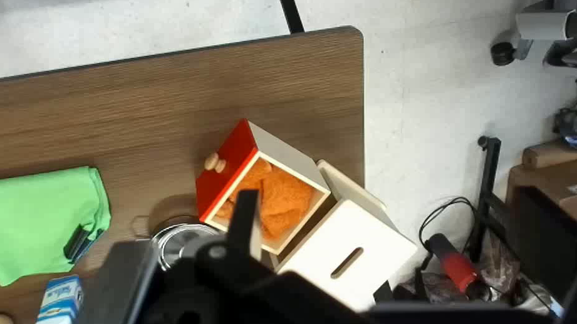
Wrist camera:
1. Compute the depth of the spot at pixel (212, 133) in camera coordinates. Give it in centimeters.
Around 59.8 centimetres.
2. The lid at (179, 239) is less than 40 centimetres from camera, true? Write 1 for yes and 0 for no.
0
3. the spot at pixel (331, 318) or the spot at pixel (27, 20) nearer to camera
The spot at pixel (331, 318), I think.
4. please estimate depth for the spot at pixel (386, 114)
Give it in centimeters.
It's 143.9 centimetres away.
5. I'm trying to figure out if the spot at pixel (249, 166) or the spot at pixel (185, 186) is closer to the camera. Which?
Going with the spot at pixel (249, 166).
6. More than 27 centimetres between the camera and the spot at pixel (337, 172)? Write 1 for yes and 0 for no.
1
7. Work out how far the lid at (179, 239) is from the spot at pixel (337, 172). Give it in centimeters.
23.7 centimetres
